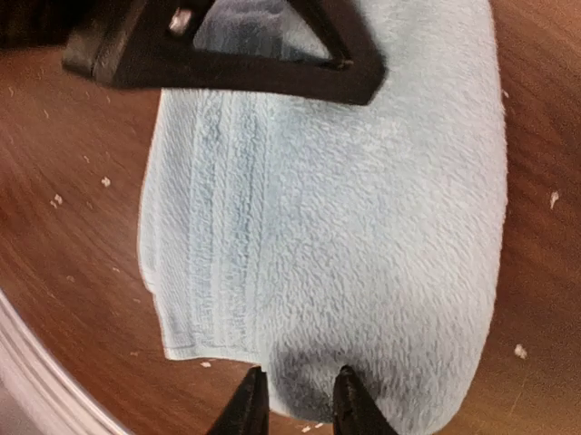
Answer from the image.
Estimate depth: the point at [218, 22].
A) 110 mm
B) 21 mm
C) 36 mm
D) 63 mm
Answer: A
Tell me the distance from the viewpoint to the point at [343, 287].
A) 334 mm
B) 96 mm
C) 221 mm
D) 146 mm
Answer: B
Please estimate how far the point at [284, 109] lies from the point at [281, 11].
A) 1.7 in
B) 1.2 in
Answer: A
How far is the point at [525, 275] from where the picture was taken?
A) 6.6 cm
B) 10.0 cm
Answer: B
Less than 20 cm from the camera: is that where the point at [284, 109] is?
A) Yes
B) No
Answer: A
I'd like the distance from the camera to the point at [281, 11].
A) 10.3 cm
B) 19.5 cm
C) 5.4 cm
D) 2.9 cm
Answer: A
